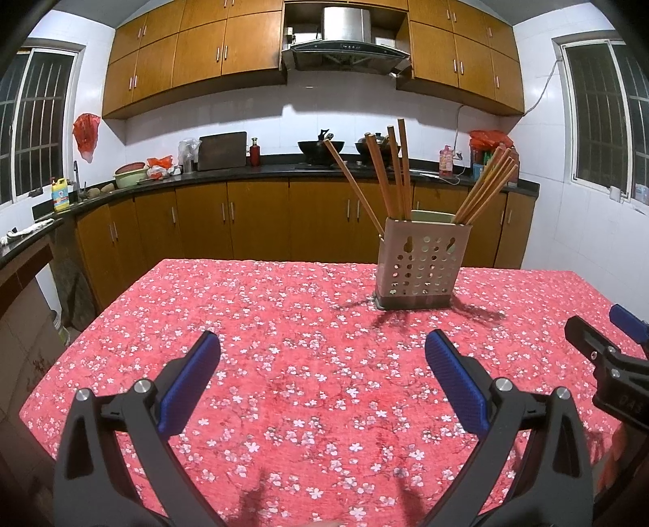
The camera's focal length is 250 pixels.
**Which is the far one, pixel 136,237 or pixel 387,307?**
pixel 136,237

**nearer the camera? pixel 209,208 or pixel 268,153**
pixel 209,208

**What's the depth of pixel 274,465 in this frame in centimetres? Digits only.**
16

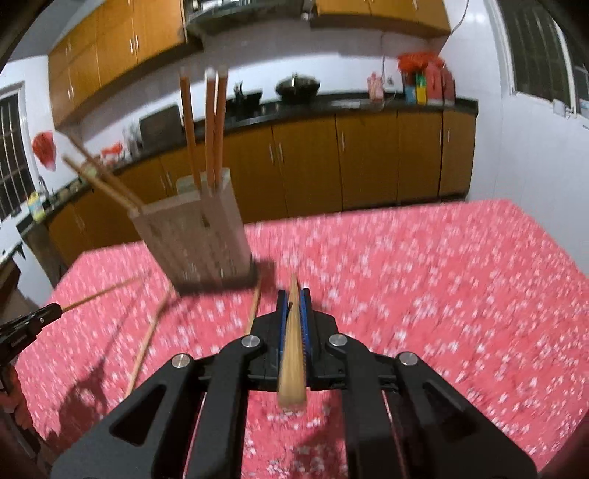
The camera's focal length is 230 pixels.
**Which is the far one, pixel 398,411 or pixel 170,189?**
pixel 170,189

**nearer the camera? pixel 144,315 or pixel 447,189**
pixel 144,315

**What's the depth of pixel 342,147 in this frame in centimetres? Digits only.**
130

